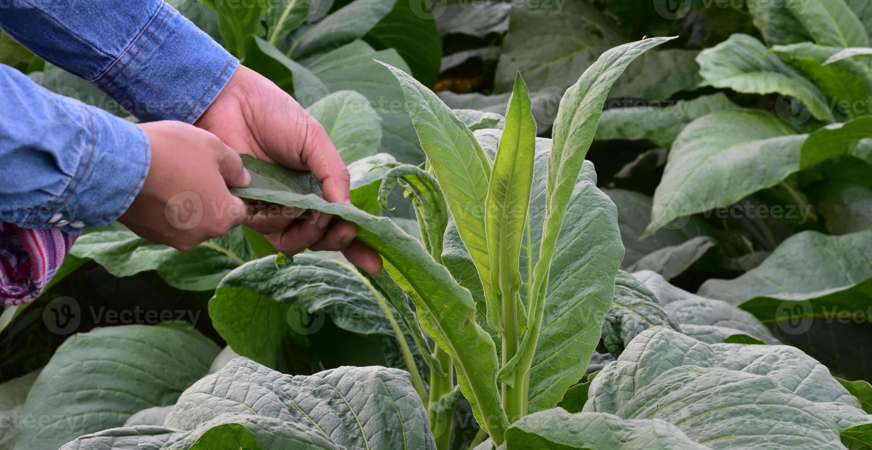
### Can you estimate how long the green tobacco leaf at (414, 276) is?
approximately 26.3 centimetres

